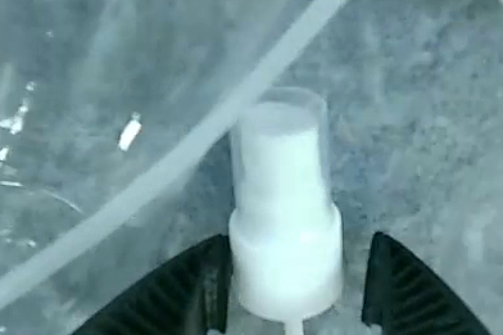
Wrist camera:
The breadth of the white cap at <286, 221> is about 19 mm.
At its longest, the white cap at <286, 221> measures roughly 45 mm.
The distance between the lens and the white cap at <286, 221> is 106 mm.
